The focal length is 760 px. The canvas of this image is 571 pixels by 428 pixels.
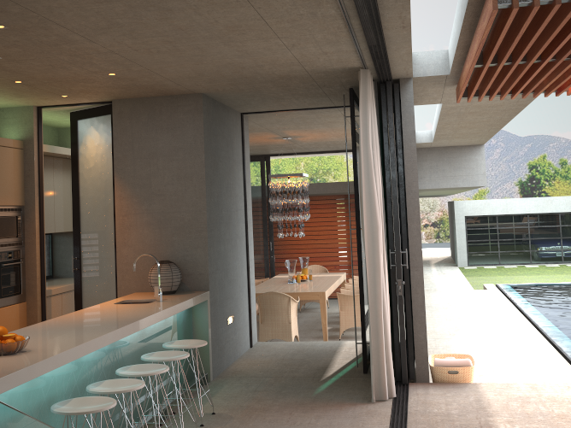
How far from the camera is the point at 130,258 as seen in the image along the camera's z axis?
26.1 ft

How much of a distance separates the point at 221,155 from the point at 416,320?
282 cm

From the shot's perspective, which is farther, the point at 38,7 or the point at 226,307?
the point at 226,307

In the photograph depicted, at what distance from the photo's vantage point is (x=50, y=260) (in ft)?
33.7

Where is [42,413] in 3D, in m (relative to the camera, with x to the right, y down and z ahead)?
(-1.48, 1.21, 4.66)

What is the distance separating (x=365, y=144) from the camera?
675cm

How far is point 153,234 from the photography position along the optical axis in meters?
7.90

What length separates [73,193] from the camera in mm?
8702

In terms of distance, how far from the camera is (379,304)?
6752 mm

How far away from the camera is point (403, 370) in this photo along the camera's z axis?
7.31 meters

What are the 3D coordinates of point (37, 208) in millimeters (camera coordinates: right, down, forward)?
(-2702, -65, 8166)

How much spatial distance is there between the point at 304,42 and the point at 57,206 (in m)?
4.97

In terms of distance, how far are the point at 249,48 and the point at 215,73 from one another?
3.38ft

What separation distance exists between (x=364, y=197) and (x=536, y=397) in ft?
7.46

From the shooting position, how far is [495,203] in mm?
31938

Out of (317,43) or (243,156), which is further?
(243,156)

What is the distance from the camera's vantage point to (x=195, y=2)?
4410 mm

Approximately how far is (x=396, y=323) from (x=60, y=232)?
201 inches

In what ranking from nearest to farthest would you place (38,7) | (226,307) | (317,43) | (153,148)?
(38,7) < (317,43) < (153,148) < (226,307)

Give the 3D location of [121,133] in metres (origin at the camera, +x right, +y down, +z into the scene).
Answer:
(-1.74, -0.85, 7.95)

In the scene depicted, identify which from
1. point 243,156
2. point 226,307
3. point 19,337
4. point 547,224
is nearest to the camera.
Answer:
point 19,337

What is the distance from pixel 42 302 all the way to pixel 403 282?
3874mm

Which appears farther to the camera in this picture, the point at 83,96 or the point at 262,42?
the point at 83,96
